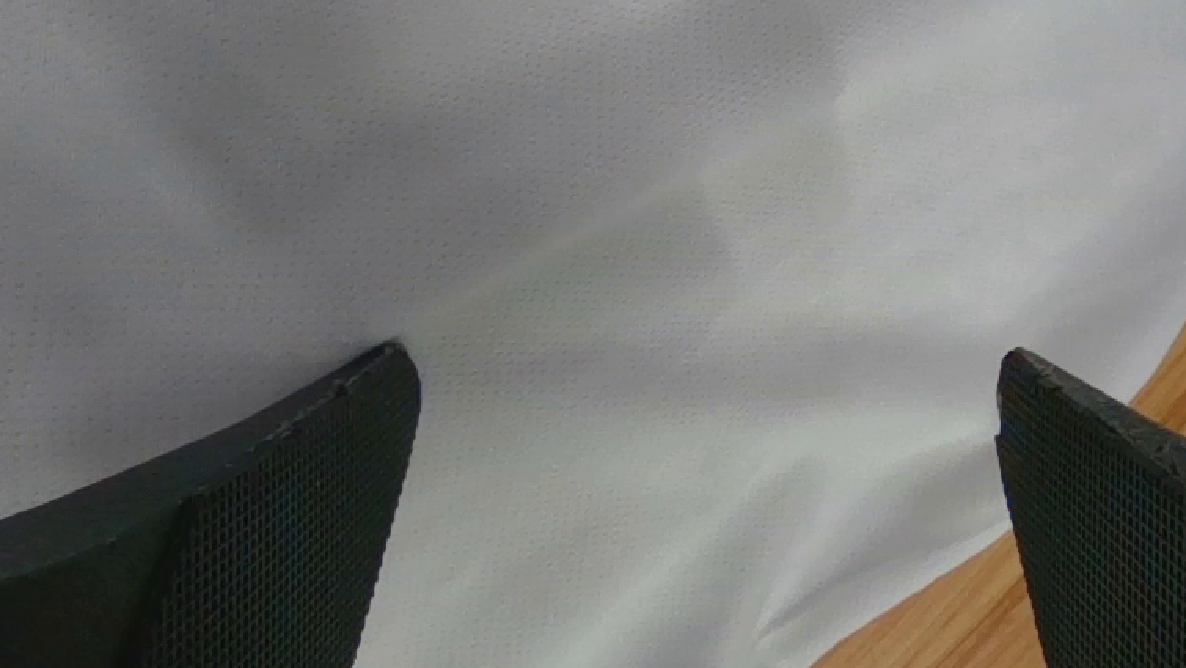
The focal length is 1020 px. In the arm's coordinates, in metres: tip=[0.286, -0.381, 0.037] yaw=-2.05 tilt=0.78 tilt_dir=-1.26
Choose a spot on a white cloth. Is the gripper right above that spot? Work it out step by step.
White cloth: at (723, 40)
Spot straight below the gripper: (607, 309)
Gap right in the image ≈ 0.022 m
Gap up in the image ≈ 0.043 m
Image right, in the arm's axes = (cos(yaw), sin(yaw)) = (cos(-2.05), sin(-2.05)) = (-0.461, -0.887)
Image up, in the arm's axes = (-sin(yaw), cos(yaw)) = (0.887, -0.461)
Move = gap right · image right + gap up · image up = 0.022 · (-0.461, -0.887) + 0.043 · (0.887, -0.461) = (0.028, -0.039) m
Target = tip + move = (0.286, -0.381) + (0.028, -0.039) = (0.314, -0.420) m
Distance to move = √(0.028² + (-0.039)²) = 0.048 m
Lined up (within 0.02 m)? 0.048 ≥ 0.02, so no
